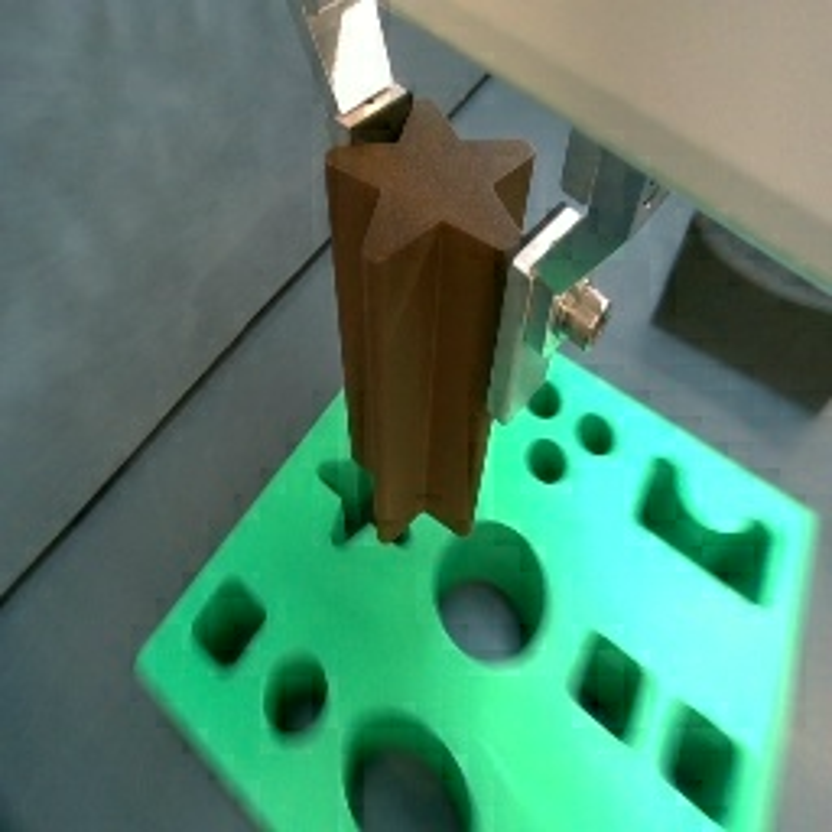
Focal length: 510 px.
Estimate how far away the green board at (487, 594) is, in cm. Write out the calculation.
True span ≈ 28.3 cm
Opposite edges: (186, 594), (804, 594)
Span in the image = 804 − 186 = 618 px
Distance from the camera = focal length × true span / span in the image = 510 × 28.3 / 618 = 23.4 cm
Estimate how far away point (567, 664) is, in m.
0.22
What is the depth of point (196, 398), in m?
0.34
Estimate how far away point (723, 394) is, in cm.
35.5
